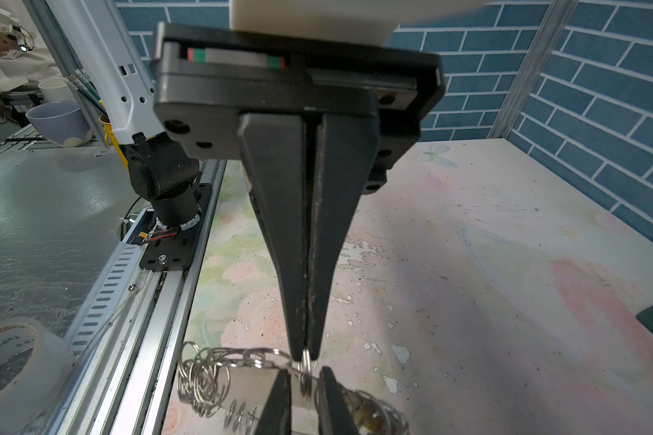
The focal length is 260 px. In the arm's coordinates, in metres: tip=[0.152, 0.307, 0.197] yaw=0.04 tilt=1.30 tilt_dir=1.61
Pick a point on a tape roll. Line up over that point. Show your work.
Tape roll: pixel (1, 417)
Going straight down, the gripper lands at: (298, 380)
Error right in the image ≈ -0.259 m
Error up in the image ≈ 0.032 m (measured in the arm's xy plane; from this camera angle, the point appears below the landing spot)
Image right, in the arm's axes = (cos(yaw), sin(yaw)) = (cos(0.04), sin(0.04)) = (0.999, 0.040)
Image up, in the arm's axes = (-sin(yaw), cos(yaw)) = (-0.040, 0.999)
Move = error right · image right + error up · image up = -0.259 · (0.999, 0.040) + 0.032 · (-0.040, 0.999) = (-0.260, 0.022) m
Goal = tip + move = (0.152, 0.307) + (-0.260, 0.022) = (-0.108, 0.329) m
Length of the move = √((-0.260)² + 0.022²) = 0.261 m
Lined up to begin with (within 0.02 m)? 0.261 ≥ 0.02, so no
